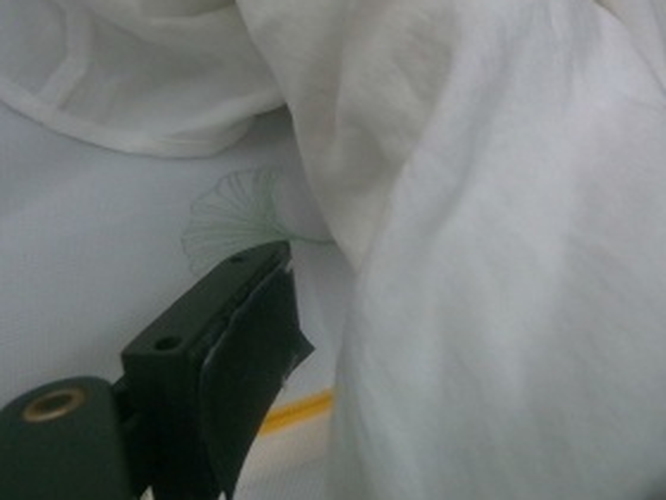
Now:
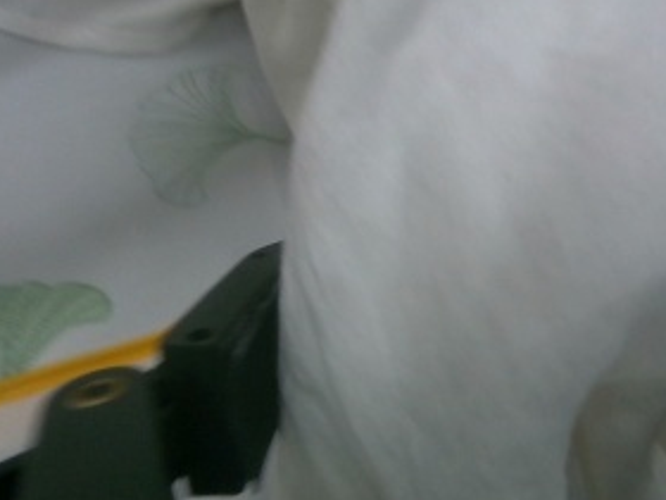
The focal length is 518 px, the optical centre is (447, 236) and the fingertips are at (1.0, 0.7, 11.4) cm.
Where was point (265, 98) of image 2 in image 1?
[306, 202]
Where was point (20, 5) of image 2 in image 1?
[88, 114]
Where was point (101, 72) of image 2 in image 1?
[156, 176]
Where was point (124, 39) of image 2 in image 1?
[179, 146]
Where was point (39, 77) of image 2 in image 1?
[101, 181]
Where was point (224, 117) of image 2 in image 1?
[267, 219]
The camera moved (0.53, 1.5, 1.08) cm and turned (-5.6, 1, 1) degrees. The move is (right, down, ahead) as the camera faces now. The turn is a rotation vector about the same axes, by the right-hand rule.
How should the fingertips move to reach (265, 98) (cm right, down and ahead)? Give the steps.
Same point in image 1: (306, 202)
Lens distortion: small
With the camera's turn undone = (306, 202) rotated by (5.6, -1, -1) degrees = (294, 153)
Shift in y = 153 - 98 = 55 px
Pixels from centre = 153 - 236 = -83 px
Depth = (focal length * move down - pixels from centre * move ahead) / shift = (518 * 1.5 - (-83) * 1.08) / 55 = (777 - (-89.64)) / 55 = 866.64 / 55 = 15.8 cm
Right of the camera = (x - centre x) * depth / focal length = (265 - 447) * 15.8 / 518 = -5.6 cm
Down from the camera = (y - centre y) * depth / focal length = (98 - 236) * 15.8 / 518 = -4.2 cm
From the fingertips = (right, down, depth) - fingertips = (-5.6, -4.2, 15.8) - (1.0, 0.7, 11.4) = (-6.6, -4.9, 4.4) cm
Between the fingers? no
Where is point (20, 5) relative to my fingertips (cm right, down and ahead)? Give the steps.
Same point in image 1: (88, 114)
Lens distortion: small
With the camera's turn undone = (88, 114) rotated by (5.6, -1, -1) degrees = (61, 64)
Shift in y = 64 - 5 = 59 px
Pixels from centre = 64 - 236 = -172 px
Depth = (focal length * move down - pixels from centre * move ahead) / shift = (518 * 1.5 - (-172) * 1.08) / 59 = (777 - (-185.76)) / 59 = 962.76 / 59 = 16.3 cm
Right of the camera ~ -13.6 cm
Down from the camera ~ -7.3 cm
From the fingertips = (right, down, depth) - fingertips = (-13.6, -7.3, 16.3) - (1.0, 0.7, 11.4) = (-14.6, -8.0, 4.9) cm
Between the fingers? no
